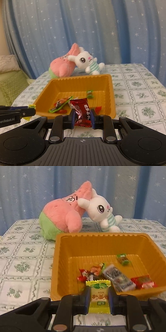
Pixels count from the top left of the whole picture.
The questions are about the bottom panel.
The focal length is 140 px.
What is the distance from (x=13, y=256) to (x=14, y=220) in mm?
641

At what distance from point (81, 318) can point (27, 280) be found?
16.8 cm

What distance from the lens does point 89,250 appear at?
390mm

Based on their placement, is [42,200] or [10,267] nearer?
[10,267]

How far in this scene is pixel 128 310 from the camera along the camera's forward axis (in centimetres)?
7.4

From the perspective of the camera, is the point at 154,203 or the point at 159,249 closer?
the point at 159,249

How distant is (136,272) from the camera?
0.346 meters

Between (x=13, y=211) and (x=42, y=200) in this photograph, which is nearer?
(x=42, y=200)

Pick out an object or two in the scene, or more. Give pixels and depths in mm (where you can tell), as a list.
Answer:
- white bunny plush (103, 214): 466 mm
- patterned tablecloth (13, 268): 350 mm
- blue star curtain (158, 181): 620 mm
- yellow-green snack packet (98, 297): 135 mm
- pink plush (64, 214): 418 mm
- orange tray (62, 268)

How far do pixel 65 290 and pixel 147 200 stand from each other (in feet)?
2.321

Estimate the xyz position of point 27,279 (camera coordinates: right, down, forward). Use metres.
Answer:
(-0.145, 0.076, 0.322)

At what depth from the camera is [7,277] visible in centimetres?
32.0

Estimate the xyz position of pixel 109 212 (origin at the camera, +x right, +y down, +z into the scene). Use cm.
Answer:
(9.5, -13.9, 49.0)

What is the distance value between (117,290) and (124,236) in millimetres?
168

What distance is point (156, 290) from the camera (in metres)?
0.222

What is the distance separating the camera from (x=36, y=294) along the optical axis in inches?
11.34

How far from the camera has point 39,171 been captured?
698 millimetres

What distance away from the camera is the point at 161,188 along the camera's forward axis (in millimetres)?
635
